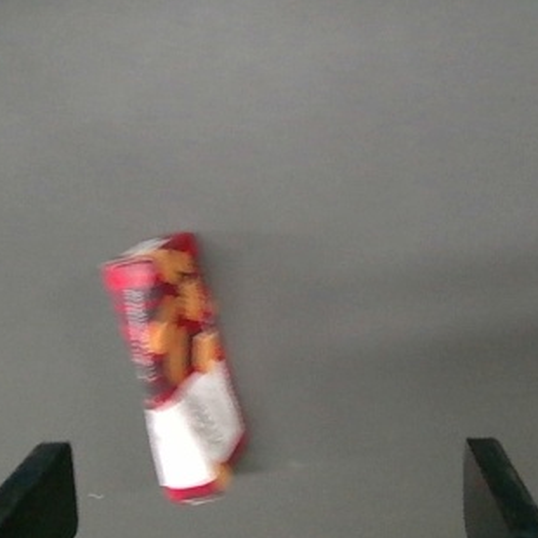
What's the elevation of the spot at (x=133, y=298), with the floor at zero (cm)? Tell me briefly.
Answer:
Its height is 10.6 centimetres.
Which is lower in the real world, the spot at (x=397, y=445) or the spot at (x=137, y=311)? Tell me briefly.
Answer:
It's the spot at (x=397, y=445).
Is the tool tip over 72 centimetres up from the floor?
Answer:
no
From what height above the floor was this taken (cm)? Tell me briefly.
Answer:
It's 59.8 centimetres up.
